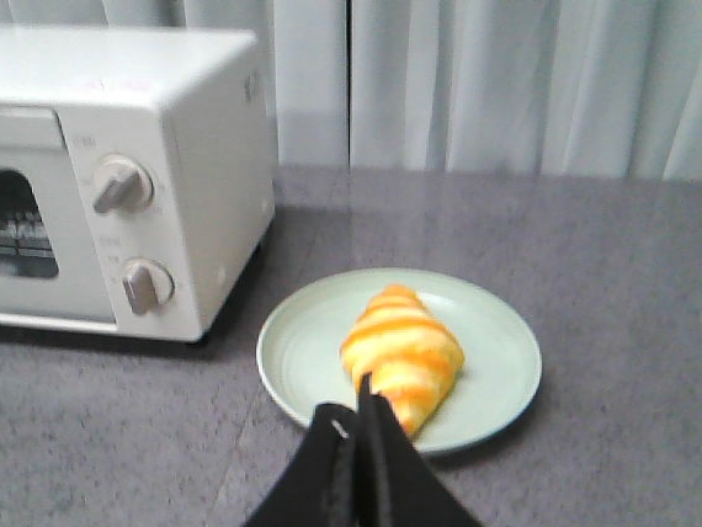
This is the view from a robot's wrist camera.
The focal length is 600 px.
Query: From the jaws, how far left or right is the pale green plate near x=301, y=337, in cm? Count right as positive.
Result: -3.7
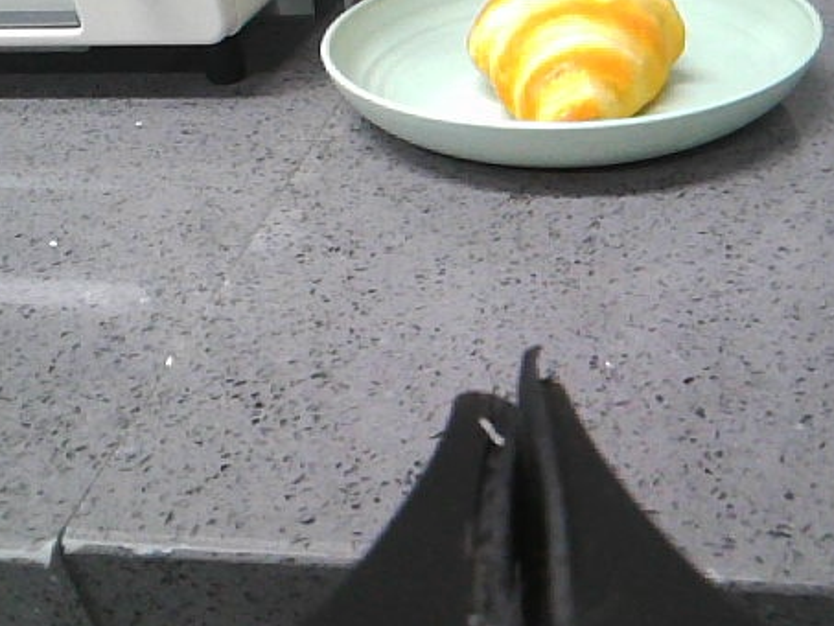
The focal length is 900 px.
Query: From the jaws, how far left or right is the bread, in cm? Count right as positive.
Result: 2.4
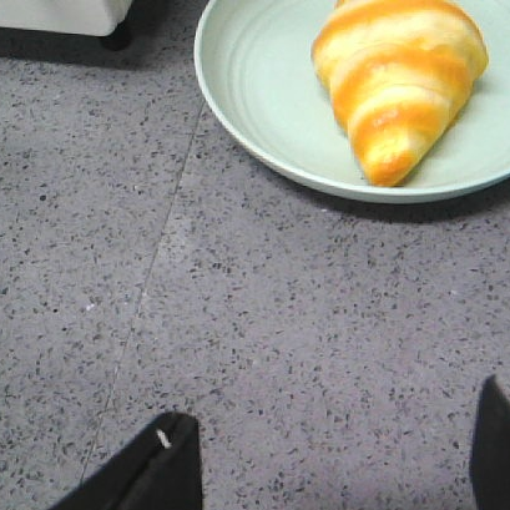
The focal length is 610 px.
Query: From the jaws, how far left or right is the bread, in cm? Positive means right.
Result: 3.0
